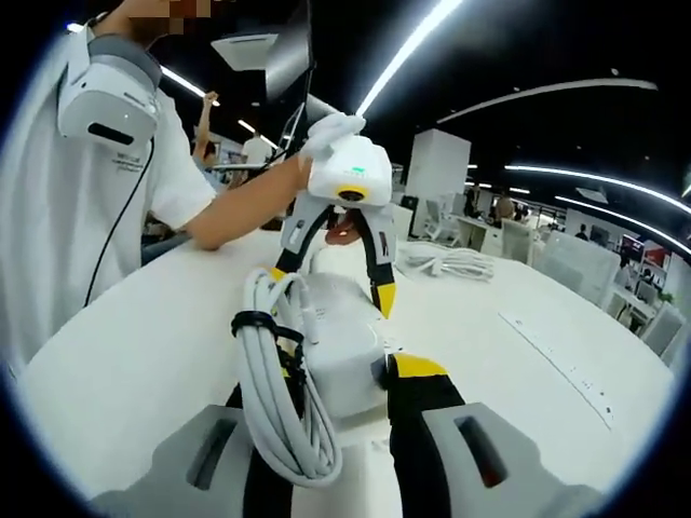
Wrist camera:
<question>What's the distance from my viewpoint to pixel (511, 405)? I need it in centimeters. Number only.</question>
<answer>12.9</answer>
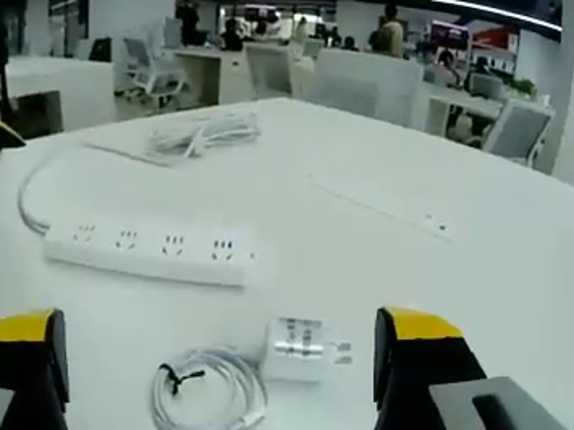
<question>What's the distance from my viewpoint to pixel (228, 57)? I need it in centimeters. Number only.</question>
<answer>282.8</answer>
